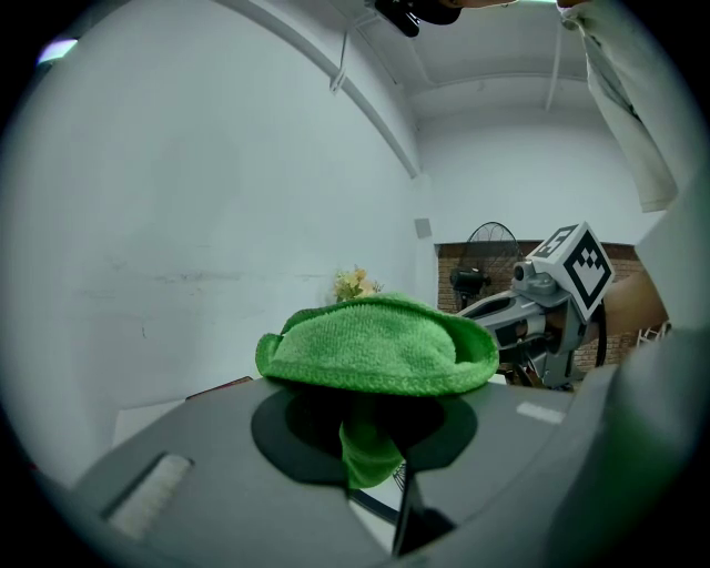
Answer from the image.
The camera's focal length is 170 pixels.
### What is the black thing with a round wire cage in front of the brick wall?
It is an electric fan.

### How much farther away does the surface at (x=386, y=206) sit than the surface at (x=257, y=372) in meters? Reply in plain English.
Measured from the camera, the surface at (x=386, y=206) sits behind the surface at (x=257, y=372) by 0.67 metres.

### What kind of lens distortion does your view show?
Strong fisheye distortion with dark corners.

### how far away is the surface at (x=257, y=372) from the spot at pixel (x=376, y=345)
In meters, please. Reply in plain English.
Going straight from the spot at pixel (x=376, y=345) to the surface at (x=257, y=372) covers 0.51 metres.

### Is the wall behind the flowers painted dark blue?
No, the wall behind the flowers is white.

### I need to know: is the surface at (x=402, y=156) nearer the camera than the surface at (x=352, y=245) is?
no

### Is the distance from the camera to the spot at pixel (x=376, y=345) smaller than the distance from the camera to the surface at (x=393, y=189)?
yes

